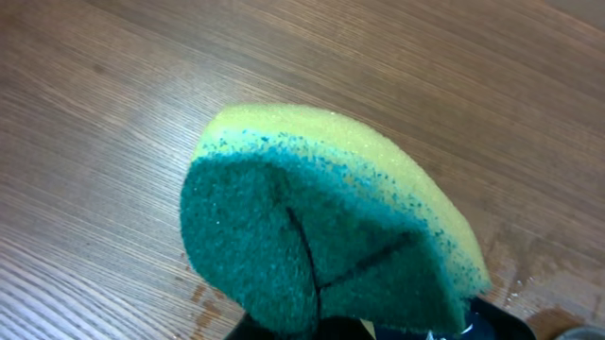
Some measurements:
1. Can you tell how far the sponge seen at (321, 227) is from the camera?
The estimated depth of the sponge seen at (321, 227) from the camera is 2.3 in.
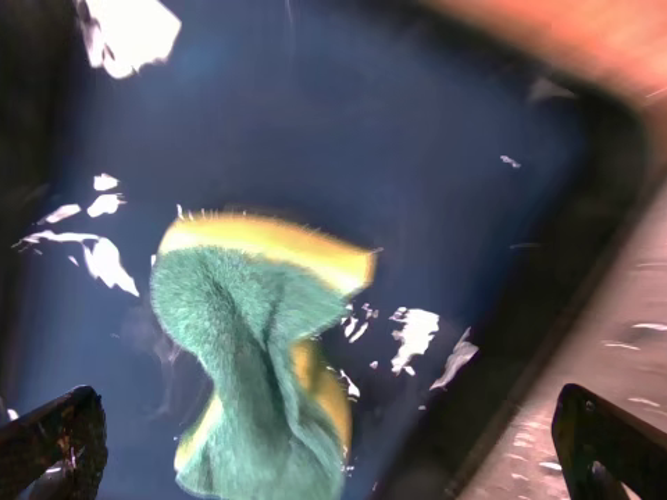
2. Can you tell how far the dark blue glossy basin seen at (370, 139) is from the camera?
The estimated depth of the dark blue glossy basin seen at (370, 139) from the camera is 6.0 in.
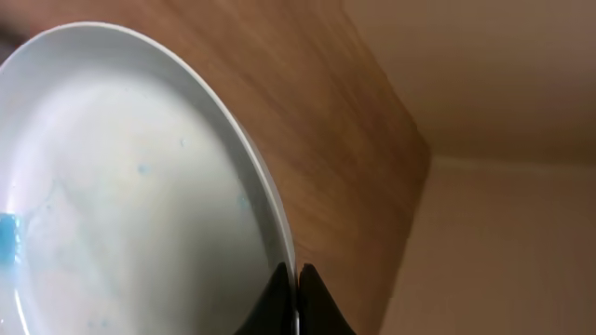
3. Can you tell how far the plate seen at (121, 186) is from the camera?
The estimated depth of the plate seen at (121, 186) from the camera is 5.0 in.
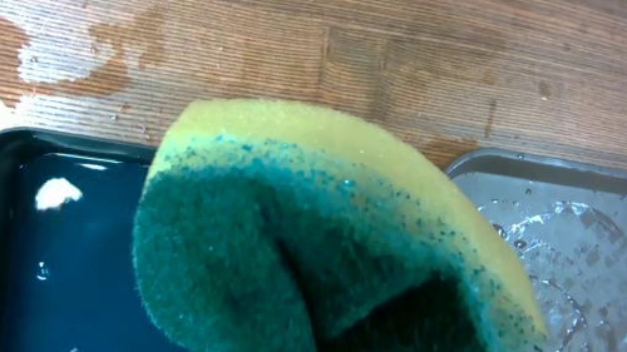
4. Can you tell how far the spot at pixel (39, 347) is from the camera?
The estimated depth of the spot at pixel (39, 347) from the camera is 7.5 in.
